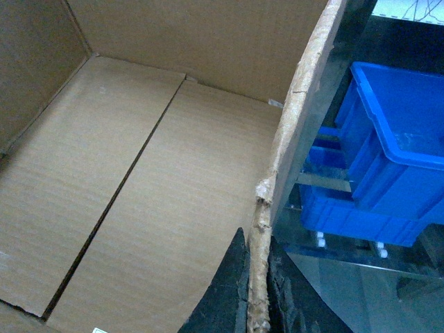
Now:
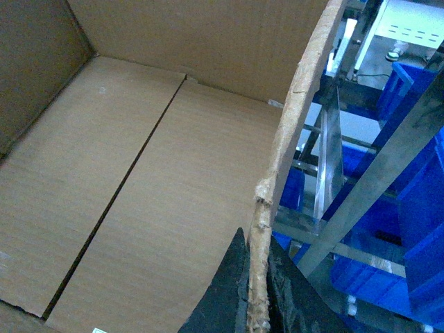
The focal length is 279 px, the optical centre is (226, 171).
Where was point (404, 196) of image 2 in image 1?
[344, 131]
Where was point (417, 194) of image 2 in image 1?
[352, 125]
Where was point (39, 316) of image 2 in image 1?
moved
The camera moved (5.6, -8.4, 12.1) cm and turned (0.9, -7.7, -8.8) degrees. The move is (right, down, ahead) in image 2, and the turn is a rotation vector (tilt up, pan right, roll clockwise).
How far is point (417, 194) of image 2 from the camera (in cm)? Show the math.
In image 1: (352, 125)
Lens distortion: small
Without the rotation = (352, 125) rotated by (-0.9, 7.7, 8.8) degrees = (406, 150)
Parallax in y = 150 - 194 = -44 px
Pixels from centre = 150 - 171 = -21 px
Depth = (focal length * move down - pixels from centre * move ahead) / parallax = (279 * (-8.4) - (-21) * 12.1) / (-44) = (-2343.6 - (-254.1)) / (-44) = -2089.5 / (-44) = 47.5 cm
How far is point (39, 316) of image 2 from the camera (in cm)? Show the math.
In image 1: it moved, so can't triangulate
Estimated depth ~ 22.1 cm
